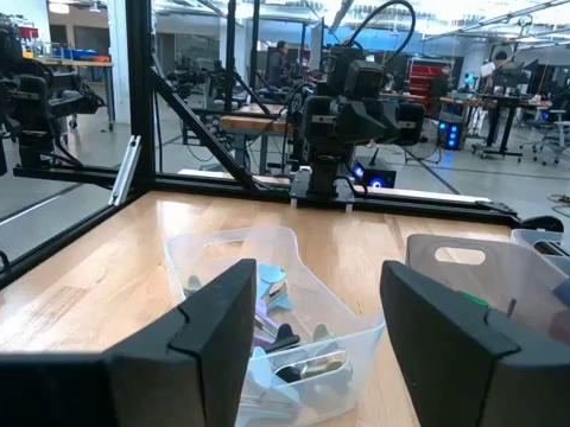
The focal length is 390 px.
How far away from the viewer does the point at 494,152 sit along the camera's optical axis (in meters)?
4.653

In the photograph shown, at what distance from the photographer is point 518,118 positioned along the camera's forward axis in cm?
490.8

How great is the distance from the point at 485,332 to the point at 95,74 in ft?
16.246

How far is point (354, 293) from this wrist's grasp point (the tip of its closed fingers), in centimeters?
37.6

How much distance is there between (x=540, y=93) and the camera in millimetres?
4623

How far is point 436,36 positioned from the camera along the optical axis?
456.0 cm

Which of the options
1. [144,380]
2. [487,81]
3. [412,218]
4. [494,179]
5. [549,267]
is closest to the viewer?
[144,380]

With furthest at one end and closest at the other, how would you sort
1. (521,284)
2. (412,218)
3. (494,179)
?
(494,179) > (412,218) > (521,284)

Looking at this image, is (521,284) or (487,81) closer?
(521,284)

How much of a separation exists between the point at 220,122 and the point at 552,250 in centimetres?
154.8

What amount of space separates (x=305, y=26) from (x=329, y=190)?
10.731 ft

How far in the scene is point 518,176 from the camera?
156.59 inches

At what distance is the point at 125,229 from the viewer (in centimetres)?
59.4

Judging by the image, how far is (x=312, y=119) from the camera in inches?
22.84

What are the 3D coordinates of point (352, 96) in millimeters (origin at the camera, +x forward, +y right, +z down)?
(580, 101, -176)

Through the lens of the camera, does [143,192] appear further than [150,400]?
Yes

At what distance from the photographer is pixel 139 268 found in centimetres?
48.7

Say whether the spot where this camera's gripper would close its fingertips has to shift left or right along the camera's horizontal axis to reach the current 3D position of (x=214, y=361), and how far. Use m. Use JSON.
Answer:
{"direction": "left", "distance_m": 0.023}

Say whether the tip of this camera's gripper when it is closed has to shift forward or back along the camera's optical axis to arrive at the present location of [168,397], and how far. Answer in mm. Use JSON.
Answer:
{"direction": "back", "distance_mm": 61}

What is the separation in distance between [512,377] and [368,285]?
44.8cm

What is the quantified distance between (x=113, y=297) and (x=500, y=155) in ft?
17.131

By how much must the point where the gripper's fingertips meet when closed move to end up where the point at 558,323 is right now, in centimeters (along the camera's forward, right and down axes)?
(25.5, 25.1, 8.6)

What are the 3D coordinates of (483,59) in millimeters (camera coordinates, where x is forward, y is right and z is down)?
(4624, 2408, -1861)

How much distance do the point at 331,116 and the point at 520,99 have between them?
4.942 meters

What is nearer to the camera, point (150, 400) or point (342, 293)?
point (150, 400)

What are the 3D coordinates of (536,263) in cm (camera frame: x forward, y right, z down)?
(40.5, 26.7, 5.4)

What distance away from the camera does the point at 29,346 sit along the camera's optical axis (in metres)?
0.341
